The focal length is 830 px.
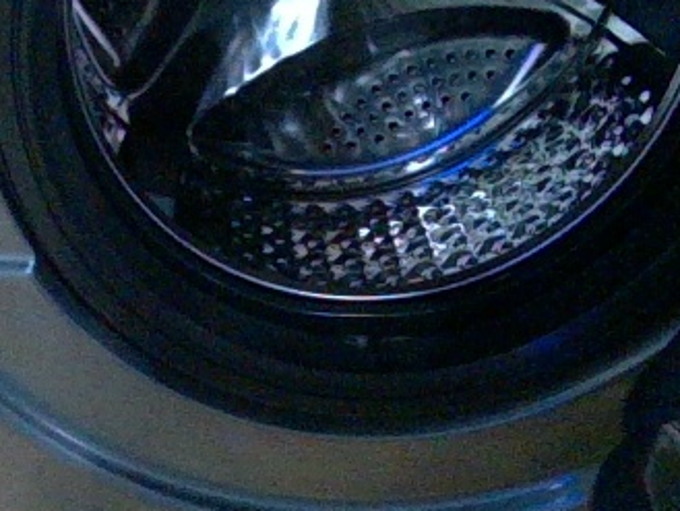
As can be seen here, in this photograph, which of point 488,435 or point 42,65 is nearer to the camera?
point 42,65

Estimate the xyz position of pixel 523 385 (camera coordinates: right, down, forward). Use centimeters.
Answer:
(10.4, 7.5, 48.9)

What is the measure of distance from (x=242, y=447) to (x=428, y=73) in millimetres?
421

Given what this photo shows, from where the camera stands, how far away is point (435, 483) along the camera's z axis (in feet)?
1.651

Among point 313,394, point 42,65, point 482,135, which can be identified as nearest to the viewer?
point 42,65

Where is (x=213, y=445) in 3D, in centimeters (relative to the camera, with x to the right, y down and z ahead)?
(-7.3, 11.0, 46.9)

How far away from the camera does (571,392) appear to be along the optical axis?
0.481 metres

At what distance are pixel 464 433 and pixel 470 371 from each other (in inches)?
1.42

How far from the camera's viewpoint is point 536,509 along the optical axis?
1.681 ft

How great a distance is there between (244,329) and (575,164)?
24.8 cm

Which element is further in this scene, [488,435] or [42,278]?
[488,435]

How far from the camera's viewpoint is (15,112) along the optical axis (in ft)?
1.161

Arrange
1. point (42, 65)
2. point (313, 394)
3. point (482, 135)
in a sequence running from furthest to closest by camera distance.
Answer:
point (482, 135) → point (313, 394) → point (42, 65)

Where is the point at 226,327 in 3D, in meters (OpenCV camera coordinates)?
(-0.065, 0.041, 0.466)

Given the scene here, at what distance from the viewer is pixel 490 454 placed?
49.6 centimetres

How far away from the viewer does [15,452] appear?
1.485 ft

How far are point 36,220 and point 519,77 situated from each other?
1.475 ft

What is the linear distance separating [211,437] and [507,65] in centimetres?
42.0

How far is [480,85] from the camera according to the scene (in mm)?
728

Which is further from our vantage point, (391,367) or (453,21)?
(453,21)

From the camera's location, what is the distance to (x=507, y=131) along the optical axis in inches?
26.54

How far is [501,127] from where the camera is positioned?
2.245 feet

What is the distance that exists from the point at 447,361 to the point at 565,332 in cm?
6.8
